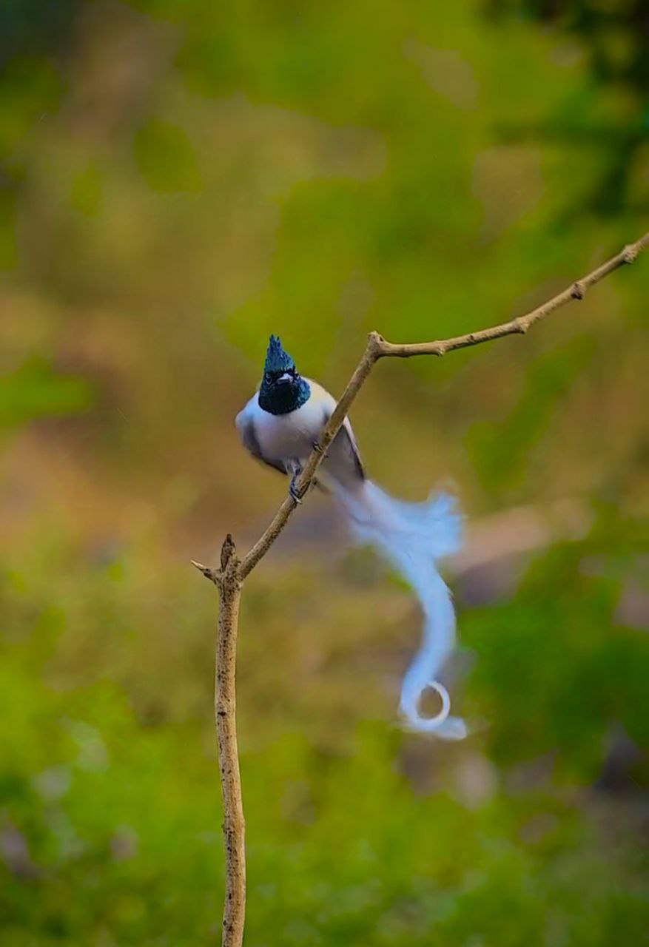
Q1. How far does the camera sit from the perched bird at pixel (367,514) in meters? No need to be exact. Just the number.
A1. 1.08

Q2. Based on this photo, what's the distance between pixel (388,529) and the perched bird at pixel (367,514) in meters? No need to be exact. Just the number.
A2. 0.02

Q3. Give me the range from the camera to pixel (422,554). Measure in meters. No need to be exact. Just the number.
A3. 1.05

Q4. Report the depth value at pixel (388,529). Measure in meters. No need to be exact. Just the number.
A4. 1.06

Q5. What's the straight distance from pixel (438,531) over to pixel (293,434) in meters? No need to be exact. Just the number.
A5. 0.11

